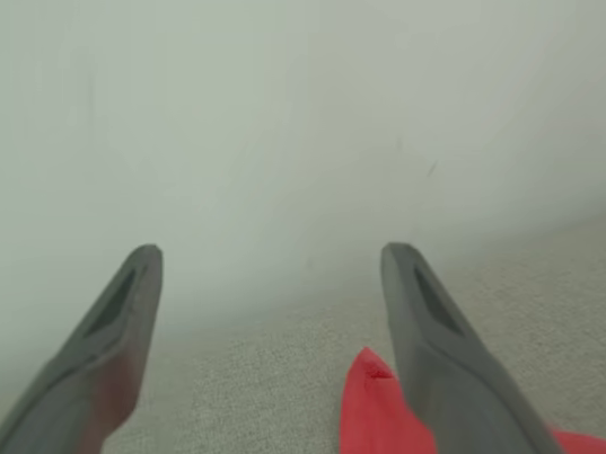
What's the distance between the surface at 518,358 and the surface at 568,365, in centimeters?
Estimated: 2.5 centimeters.

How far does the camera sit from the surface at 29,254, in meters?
It's 0.425 meters away.

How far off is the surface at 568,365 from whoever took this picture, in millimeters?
Roughly 305 millimeters from the viewpoint.

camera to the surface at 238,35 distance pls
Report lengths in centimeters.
Somewhere near 40.7 centimeters.

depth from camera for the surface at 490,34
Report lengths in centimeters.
I'd estimate 47.4 centimeters.

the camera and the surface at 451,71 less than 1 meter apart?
yes

